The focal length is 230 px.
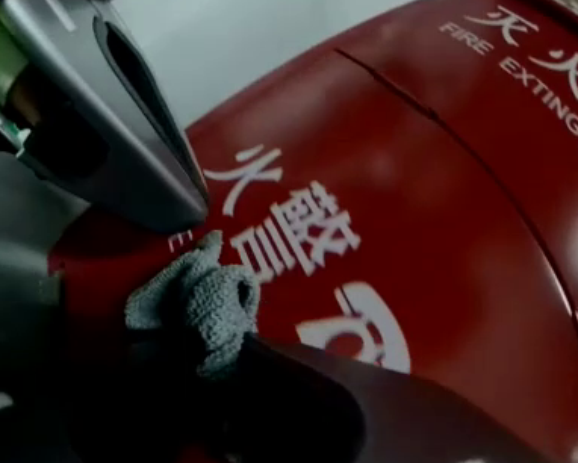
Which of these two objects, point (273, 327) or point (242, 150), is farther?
point (242, 150)

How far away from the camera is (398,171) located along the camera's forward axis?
111mm

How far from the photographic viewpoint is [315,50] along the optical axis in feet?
0.501

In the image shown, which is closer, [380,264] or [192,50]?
[380,264]

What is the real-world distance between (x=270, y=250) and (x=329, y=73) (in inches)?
4.97

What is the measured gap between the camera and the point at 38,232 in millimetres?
162

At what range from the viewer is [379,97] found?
12.6cm

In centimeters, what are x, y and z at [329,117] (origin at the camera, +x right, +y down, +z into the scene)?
(2.6, -6.7, 13.0)

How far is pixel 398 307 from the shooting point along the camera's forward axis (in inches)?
3.70

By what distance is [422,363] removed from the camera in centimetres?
8.5

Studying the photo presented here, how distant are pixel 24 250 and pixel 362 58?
1.170 ft

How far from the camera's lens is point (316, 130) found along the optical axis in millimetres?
129

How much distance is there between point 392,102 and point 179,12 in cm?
39.0

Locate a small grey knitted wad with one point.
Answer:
(194,303)

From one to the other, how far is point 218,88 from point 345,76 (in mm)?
306

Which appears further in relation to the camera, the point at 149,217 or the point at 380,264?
the point at 380,264

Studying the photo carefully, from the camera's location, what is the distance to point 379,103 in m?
0.124

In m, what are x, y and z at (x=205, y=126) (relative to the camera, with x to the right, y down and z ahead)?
(-0.061, -0.081, 0.155)
